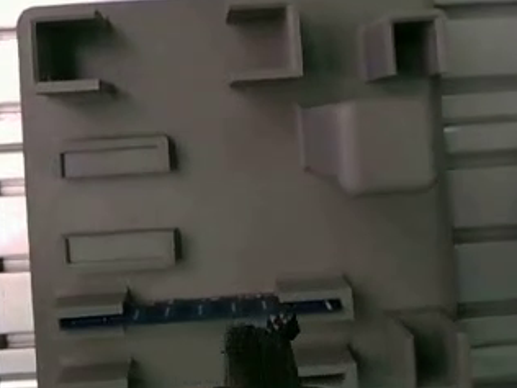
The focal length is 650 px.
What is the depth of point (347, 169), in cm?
20.0
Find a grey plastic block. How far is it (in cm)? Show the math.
Location: (370, 144)
Edge pixels: (363, 99), (371, 192)
Size in pixels = √((371 − 363)² + (192 − 99)²) = 93 px
Actual size ≈ 2.8 cm
Distance from the camera = focal length × actual size / size in pixels = 650 × 2.8 / 93 = 19.6 cm
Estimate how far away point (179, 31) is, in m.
0.34
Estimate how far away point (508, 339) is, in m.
0.34
